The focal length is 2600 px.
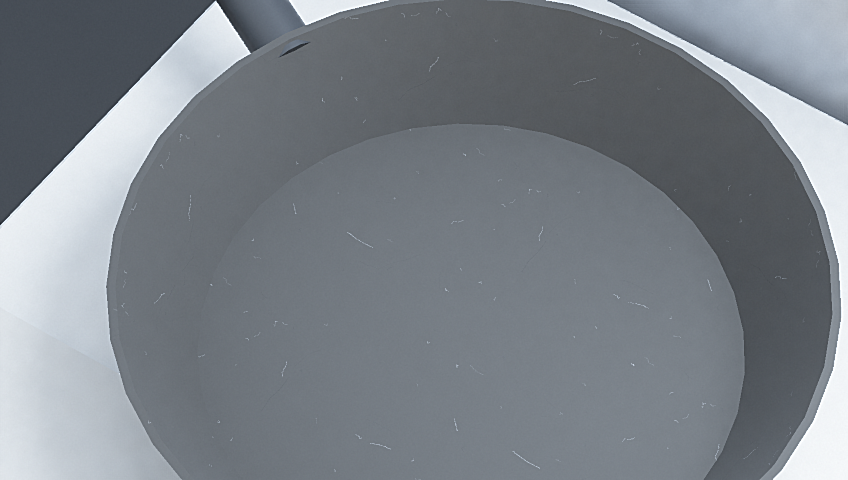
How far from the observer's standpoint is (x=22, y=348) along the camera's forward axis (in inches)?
34.84

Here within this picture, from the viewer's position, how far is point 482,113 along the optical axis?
0.934 m

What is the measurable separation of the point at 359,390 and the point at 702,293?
124mm

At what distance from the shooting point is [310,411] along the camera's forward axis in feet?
2.844

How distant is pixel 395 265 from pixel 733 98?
0.426 feet

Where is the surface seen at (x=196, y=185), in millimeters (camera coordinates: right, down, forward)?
(-78, -19, 892)

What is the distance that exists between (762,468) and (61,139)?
44.66 inches

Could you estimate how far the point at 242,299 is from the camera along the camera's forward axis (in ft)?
2.927

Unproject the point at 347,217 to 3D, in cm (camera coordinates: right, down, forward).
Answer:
(-2.7, -0.8, 91.2)

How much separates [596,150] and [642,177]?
20mm

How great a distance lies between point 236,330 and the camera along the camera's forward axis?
885mm

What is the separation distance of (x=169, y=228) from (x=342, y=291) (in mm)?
64

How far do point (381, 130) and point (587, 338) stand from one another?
11.2 cm

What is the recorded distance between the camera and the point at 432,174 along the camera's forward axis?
0.923 metres

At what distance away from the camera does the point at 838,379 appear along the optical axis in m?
0.882

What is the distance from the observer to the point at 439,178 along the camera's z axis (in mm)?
922

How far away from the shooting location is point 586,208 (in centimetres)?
91.5

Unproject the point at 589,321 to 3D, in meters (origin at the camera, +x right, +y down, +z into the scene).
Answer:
(0.057, 0.028, 0.888)
